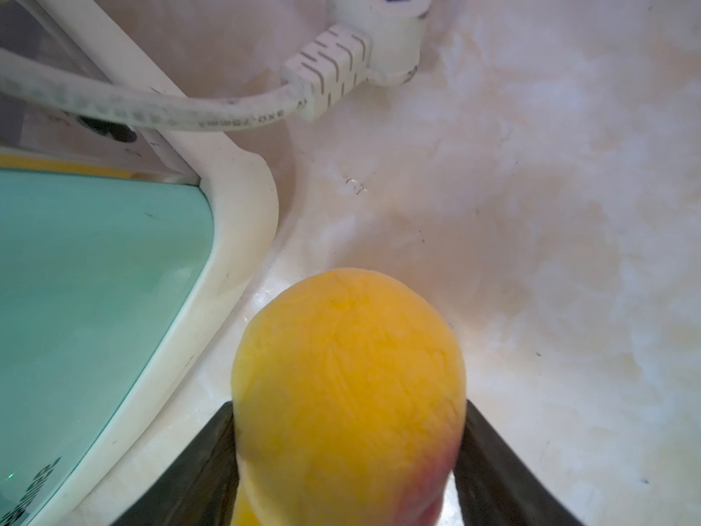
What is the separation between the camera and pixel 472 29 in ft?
0.350

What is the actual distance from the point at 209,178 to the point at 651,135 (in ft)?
0.497

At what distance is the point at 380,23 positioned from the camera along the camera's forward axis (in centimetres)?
8.4

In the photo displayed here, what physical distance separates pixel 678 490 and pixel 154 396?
217 mm

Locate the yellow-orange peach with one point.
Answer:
(348, 388)

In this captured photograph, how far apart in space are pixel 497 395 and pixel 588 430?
3.5 centimetres

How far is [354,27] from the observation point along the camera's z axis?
0.087 metres

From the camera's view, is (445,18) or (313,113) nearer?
(313,113)

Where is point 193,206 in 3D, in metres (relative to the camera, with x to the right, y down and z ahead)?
(-0.049, -0.017, 0.091)

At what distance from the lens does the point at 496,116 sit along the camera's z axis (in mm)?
110

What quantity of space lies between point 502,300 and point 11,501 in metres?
0.195

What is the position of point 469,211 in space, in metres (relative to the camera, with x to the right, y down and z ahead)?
(0.047, -0.019, 0.117)

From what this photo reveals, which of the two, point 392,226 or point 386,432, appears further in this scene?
point 392,226

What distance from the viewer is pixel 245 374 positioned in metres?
0.080

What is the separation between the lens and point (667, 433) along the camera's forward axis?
11.7 centimetres

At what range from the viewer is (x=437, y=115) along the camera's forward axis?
114 mm

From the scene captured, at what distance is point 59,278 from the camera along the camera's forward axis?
6.5cm

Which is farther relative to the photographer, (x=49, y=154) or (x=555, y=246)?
(x=555, y=246)
